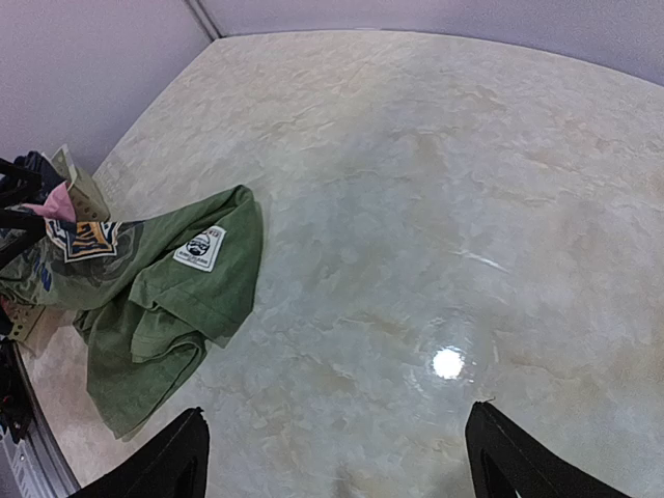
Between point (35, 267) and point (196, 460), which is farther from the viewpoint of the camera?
point (35, 267)

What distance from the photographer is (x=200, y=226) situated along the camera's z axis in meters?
0.33

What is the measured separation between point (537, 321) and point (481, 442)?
6.56 inches

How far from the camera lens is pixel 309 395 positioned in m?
0.24

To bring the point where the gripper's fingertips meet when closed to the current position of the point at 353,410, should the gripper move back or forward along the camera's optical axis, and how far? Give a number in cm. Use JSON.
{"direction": "forward", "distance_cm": 13.6}

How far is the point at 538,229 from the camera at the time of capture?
244 mm

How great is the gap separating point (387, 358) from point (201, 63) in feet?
2.10

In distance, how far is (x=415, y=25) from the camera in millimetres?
442

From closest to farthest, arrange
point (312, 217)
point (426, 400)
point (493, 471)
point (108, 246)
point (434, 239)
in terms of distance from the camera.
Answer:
point (493, 471) < point (426, 400) < point (434, 239) < point (312, 217) < point (108, 246)

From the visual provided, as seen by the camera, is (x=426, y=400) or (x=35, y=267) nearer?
(x=426, y=400)

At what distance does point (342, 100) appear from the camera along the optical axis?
390 millimetres

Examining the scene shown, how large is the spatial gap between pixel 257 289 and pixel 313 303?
0.184 feet

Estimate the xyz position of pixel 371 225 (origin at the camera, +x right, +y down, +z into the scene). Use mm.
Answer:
(32, -18, 295)

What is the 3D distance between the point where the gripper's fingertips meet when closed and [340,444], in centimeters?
15.1

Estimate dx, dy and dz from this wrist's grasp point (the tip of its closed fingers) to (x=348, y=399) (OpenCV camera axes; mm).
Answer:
(9, 54, 141)

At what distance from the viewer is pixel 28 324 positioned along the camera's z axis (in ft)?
1.27

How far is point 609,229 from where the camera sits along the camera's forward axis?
0.22 m

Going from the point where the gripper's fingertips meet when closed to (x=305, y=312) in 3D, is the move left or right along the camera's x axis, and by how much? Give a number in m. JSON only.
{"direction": "left", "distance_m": 0.024}

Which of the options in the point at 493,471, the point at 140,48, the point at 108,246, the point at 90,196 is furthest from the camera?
the point at 140,48

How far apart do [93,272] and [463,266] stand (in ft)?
1.21

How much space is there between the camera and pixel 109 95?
55.7 cm

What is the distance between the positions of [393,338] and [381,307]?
0.03m

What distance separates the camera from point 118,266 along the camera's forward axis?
1.101ft

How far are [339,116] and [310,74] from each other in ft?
0.39

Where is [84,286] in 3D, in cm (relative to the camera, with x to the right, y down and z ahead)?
(-27.0, 4.3, 31.7)

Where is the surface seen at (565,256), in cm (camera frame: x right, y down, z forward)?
(17.4, 0.7, 22.7)

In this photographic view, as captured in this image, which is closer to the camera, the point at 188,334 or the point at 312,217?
the point at 188,334
